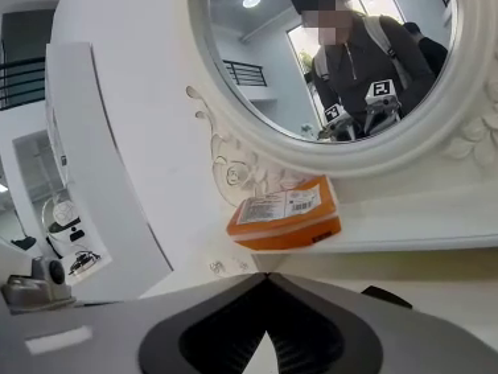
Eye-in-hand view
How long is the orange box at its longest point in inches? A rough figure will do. 6 in
